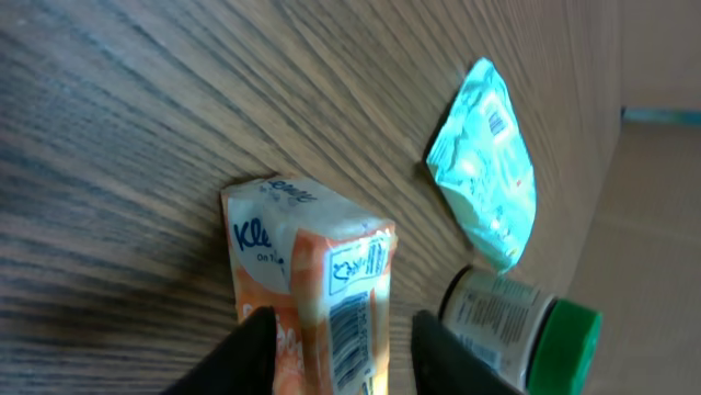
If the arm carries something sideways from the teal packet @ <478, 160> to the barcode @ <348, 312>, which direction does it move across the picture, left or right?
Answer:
Left
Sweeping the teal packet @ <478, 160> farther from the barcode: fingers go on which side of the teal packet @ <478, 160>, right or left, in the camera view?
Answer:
Left
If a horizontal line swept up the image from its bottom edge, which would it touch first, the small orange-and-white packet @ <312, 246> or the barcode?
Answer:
The barcode
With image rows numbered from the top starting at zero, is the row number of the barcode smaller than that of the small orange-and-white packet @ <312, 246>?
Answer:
No
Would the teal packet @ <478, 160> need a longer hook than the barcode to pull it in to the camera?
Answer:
Yes
